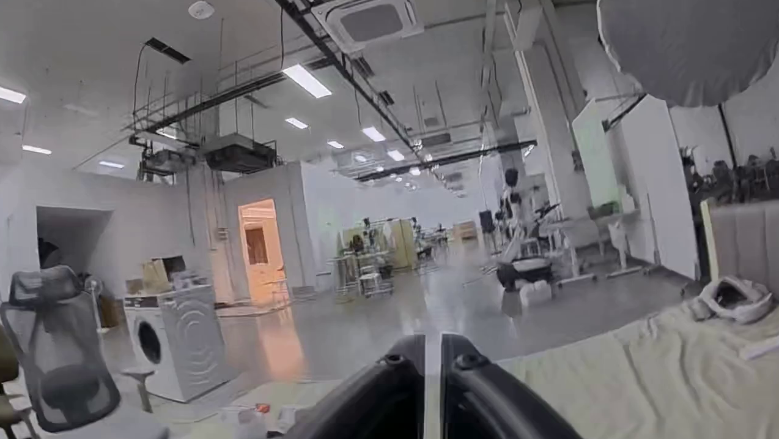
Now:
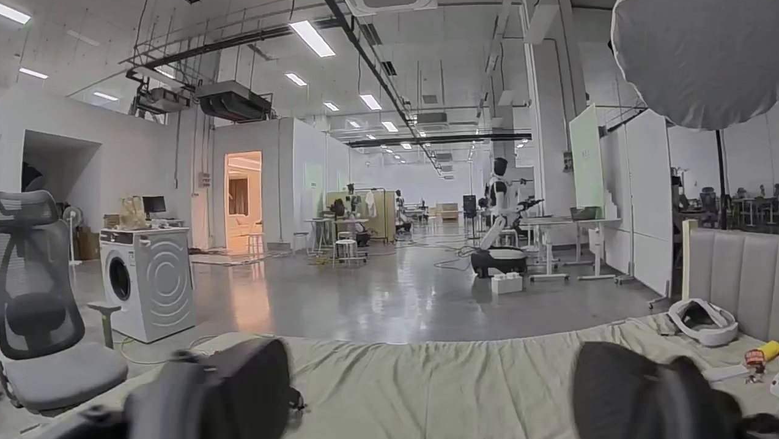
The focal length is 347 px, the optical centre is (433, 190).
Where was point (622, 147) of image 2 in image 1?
[627, 137]
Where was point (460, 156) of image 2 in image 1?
[469, 173]
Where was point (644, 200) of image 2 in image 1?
[658, 186]
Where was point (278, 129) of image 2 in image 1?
[286, 174]
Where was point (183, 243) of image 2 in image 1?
[208, 300]
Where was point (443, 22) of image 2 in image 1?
[432, 44]
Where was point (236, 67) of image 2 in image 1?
[236, 119]
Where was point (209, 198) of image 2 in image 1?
[227, 251]
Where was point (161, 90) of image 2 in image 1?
[166, 152]
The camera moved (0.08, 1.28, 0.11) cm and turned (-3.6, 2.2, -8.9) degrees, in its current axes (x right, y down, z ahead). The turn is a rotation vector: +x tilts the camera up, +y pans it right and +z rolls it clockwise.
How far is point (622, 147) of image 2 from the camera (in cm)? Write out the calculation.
In image 1: (627, 137)
Lens distortion: too large to triangulate
Estimated depth ≈ 363.6 cm
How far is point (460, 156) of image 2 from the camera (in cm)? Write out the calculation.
In image 1: (469, 173)
Lens distortion: small
With the camera's turn undone = (469, 173) rotated by (3.6, -2.2, 8.9) degrees = (460, 156)
Shift in x = 460 - 460 = 0 px, too small to triangulate
Estimated depth ≈ 770.4 cm
